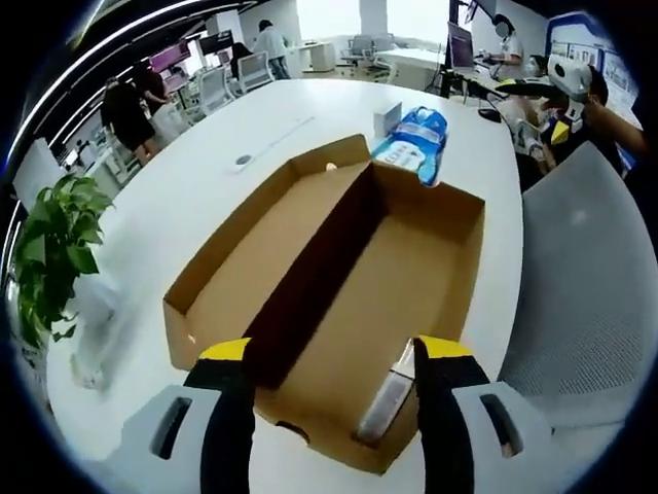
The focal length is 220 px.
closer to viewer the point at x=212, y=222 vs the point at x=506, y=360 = The point at x=506, y=360
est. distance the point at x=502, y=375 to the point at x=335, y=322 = 238 mm
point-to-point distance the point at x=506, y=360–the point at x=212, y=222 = 524 mm
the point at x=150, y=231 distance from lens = 366 mm
